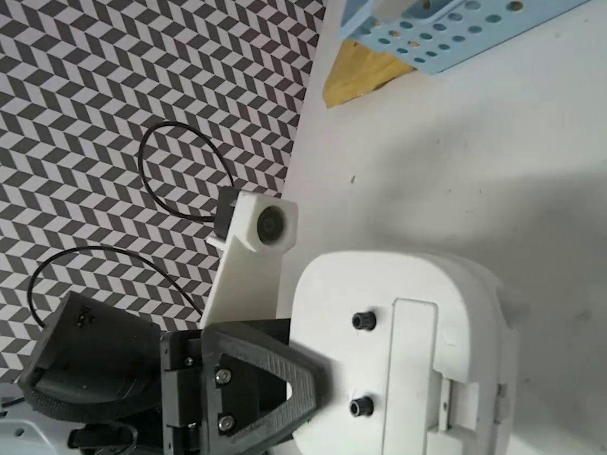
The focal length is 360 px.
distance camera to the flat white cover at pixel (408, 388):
0.103 metres
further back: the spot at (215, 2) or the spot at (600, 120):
the spot at (215, 2)
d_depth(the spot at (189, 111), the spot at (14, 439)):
0.347 metres
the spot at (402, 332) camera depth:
0.108 metres
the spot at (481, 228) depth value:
0.192 metres
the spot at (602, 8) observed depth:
0.166 metres
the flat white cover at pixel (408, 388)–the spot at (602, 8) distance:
0.177 metres
